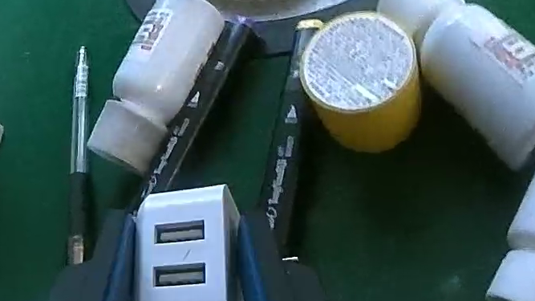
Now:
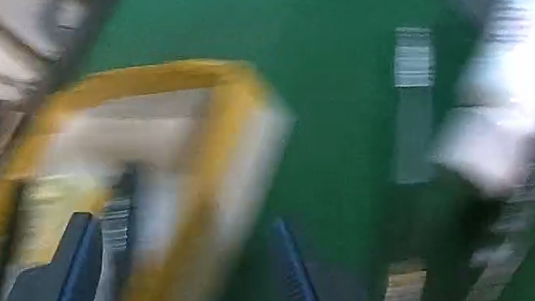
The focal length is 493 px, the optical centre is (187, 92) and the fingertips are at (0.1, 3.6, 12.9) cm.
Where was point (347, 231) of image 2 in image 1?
[59, 217]
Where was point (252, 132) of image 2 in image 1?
out of view
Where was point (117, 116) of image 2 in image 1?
out of view
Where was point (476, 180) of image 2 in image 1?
[122, 162]
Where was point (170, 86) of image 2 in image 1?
out of view
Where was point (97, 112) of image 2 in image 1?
out of view
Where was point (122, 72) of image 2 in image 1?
out of view
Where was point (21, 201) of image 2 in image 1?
out of view
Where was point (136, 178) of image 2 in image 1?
out of view
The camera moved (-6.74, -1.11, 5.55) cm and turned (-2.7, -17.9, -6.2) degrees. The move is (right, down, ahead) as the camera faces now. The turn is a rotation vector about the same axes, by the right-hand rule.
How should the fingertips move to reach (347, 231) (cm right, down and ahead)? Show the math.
Match in image 1: (59, 217)
Lens distortion: too large to triangulate
Depth ≈ 19.0 cm
Right of the camera ≈ 6.6 cm
Down from the camera ≈ 5.7 cm
From the fingertips = (right, down, depth) - fingertips = (6.6, 5.7, 19.0) - (0.1, 3.6, 12.9) = (6.5, 2.1, 6.1) cm
If I closed now, would that point be between the fingertips? no
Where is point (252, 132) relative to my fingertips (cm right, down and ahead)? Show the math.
Match in image 1: out of view, so can't triangulate
Depth ≈ 23.2 cm
Right of the camera = (x - centre x) * depth / focal length = (252 - 187) * 23.2 / 493 = 3.1 cm
Down from the camera = (y - centre y) * depth / focal length = (132 - 92) * 23.2 / 493 = 1.9 cm
From the fingertips = (right, down, depth) - fingertips = (3.1, 1.9, 23.2) - (0.1, 3.6, 12.9) = (3.0, -1.7, 10.3) cm
If I closed now, would that point be between the fingertips? no
